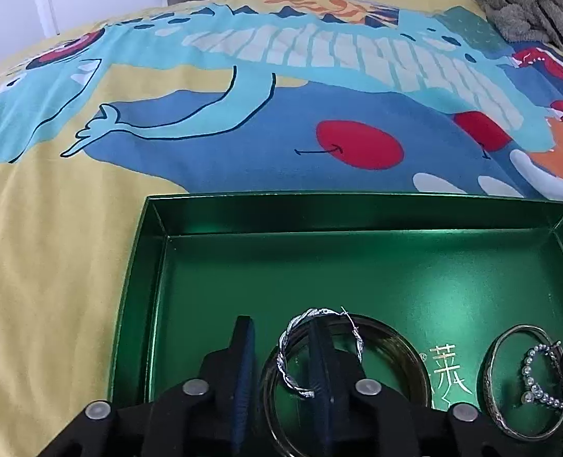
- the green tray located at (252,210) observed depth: 16.4 centimeters.
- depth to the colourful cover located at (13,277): 15.4 centimeters.
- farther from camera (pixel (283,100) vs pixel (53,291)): Pixel (283,100).
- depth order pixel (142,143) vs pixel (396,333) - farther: Pixel (142,143).
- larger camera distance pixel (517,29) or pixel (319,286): Pixel (517,29).
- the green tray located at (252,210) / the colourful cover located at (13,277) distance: 16.6 centimeters.
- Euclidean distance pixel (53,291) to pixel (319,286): 15.4 centimeters.
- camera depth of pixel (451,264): 17.0 centimeters.
